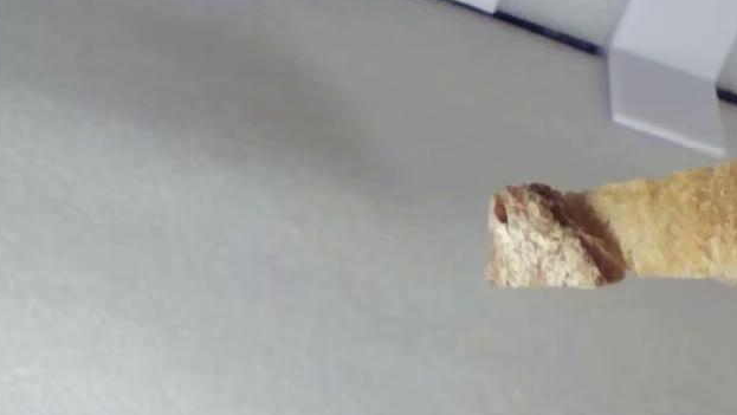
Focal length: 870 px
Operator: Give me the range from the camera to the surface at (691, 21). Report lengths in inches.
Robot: 21.1 inches.
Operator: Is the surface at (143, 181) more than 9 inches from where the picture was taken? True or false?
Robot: True.
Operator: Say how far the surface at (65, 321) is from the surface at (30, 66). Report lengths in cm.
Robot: 13.4 centimeters.
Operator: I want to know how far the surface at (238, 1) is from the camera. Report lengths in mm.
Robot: 487 millimeters.
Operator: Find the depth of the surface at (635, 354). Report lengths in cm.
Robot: 46.0 centimeters.
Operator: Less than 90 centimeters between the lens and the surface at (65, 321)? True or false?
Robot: True.
